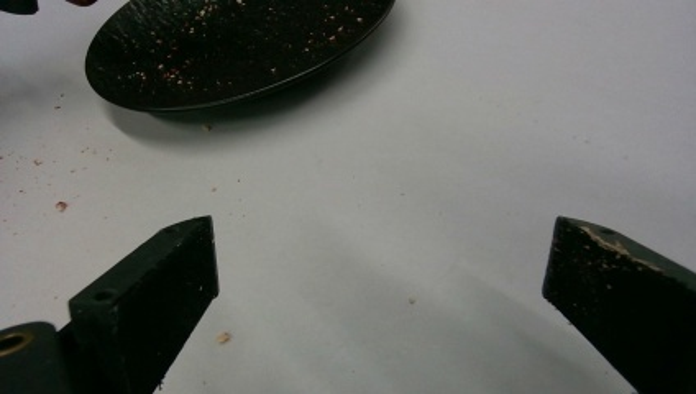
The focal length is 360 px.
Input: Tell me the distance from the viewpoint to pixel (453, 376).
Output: About 11.0 centimeters
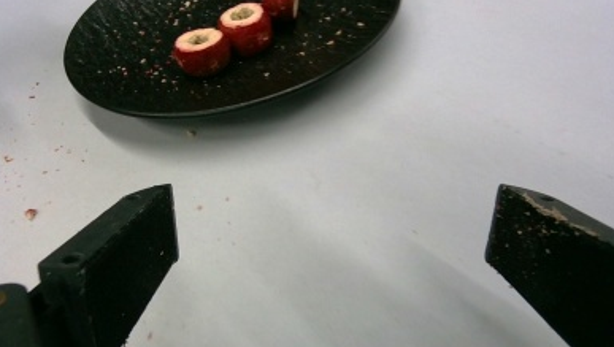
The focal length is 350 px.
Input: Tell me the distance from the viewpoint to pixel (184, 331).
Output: About 12.0 centimeters
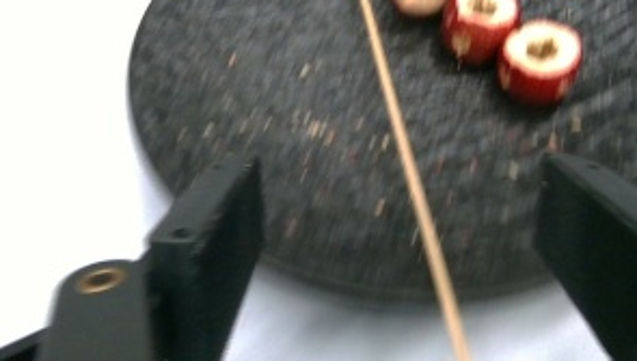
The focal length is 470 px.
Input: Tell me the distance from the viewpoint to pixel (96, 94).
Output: About 20.0 centimeters
